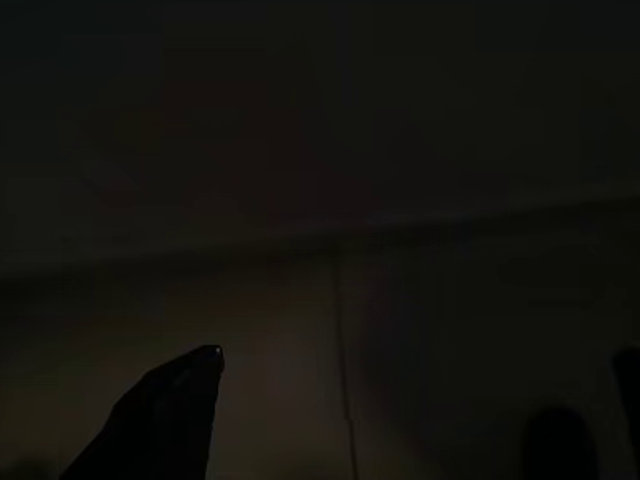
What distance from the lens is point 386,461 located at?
0.619m

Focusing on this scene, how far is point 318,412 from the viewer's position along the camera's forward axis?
64.0 cm

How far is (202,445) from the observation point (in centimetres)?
9.9

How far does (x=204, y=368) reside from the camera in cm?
10.0

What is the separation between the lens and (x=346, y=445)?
0.629 meters

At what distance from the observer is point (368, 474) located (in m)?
0.620

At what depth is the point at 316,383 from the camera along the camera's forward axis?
646 millimetres
